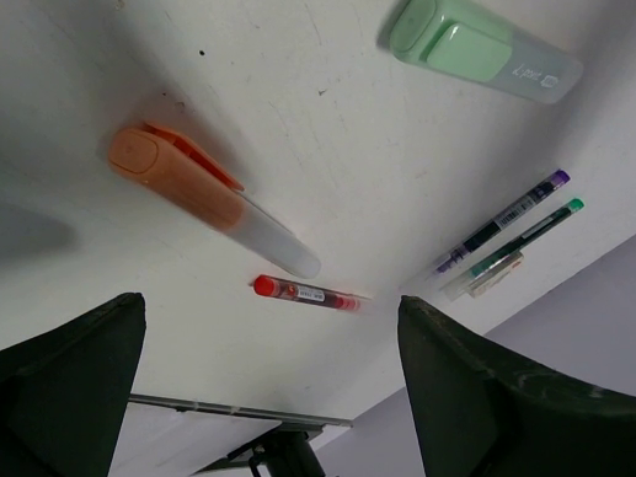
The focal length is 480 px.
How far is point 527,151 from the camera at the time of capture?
29.5 cm

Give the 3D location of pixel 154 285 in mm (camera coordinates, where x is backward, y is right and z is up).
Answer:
(-199, -69, -20)

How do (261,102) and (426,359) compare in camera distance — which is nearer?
(426,359)

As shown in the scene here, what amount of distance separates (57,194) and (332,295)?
19.3 cm

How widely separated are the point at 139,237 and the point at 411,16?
0.116 metres

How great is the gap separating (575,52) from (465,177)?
0.256 feet

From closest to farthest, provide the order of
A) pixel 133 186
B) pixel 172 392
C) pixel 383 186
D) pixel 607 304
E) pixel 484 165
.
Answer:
1. pixel 133 186
2. pixel 383 186
3. pixel 484 165
4. pixel 172 392
5. pixel 607 304

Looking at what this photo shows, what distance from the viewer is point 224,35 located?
4.95 inches

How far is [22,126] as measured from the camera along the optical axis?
0.375 ft

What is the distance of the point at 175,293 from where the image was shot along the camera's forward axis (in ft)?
0.694

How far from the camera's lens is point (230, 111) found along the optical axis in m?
0.147

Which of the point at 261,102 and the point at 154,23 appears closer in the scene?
the point at 154,23

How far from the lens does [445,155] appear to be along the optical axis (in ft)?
0.802

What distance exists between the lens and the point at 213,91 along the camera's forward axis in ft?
0.453

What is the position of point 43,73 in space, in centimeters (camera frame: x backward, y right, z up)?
(-10.8, -6.3, 3.8)

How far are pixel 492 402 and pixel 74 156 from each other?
119 millimetres

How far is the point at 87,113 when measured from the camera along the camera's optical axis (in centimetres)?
12.2

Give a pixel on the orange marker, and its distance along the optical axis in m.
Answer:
(178, 178), 0.130 m
